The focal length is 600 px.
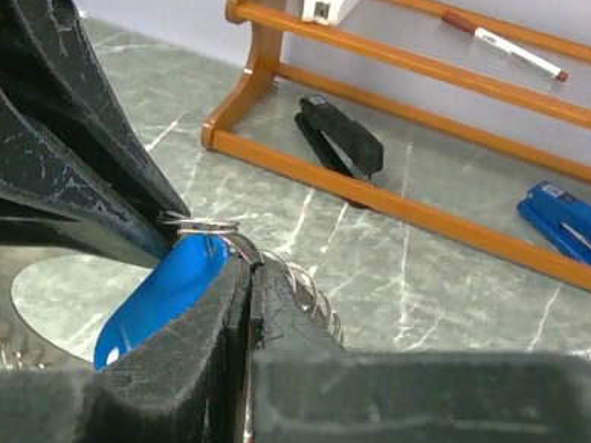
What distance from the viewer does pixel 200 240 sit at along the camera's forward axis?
161 millimetres

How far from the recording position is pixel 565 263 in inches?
23.07

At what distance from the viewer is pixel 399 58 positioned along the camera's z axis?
0.548 metres

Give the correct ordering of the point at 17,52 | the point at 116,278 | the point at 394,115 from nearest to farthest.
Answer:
the point at 17,52 → the point at 116,278 → the point at 394,115

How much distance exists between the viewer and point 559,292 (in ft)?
1.937

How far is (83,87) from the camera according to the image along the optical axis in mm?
122

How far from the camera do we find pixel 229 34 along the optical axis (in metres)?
0.793

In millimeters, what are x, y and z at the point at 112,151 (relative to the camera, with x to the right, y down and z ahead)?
(-42, -16, 136)

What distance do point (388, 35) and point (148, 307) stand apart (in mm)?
502

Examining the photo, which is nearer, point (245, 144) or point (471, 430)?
point (471, 430)

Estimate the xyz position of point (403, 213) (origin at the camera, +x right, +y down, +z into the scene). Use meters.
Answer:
(0.111, -0.009, 0.620)

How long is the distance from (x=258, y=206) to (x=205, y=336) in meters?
0.524

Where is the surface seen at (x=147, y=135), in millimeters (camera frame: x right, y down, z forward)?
(-168, -98, 674)

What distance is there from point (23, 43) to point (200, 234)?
0.072 metres

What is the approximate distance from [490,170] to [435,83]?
12.4cm

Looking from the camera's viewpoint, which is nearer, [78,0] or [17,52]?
[17,52]

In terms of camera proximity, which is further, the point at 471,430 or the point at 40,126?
the point at 40,126

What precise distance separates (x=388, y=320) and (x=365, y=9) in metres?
0.321

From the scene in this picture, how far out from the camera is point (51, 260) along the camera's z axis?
53.3cm

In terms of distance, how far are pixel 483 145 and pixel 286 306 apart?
676mm

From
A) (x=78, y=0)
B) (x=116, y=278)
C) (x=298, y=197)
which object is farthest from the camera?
(x=78, y=0)

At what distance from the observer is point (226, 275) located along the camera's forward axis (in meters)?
0.131

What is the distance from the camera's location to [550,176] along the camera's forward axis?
71.1 centimetres
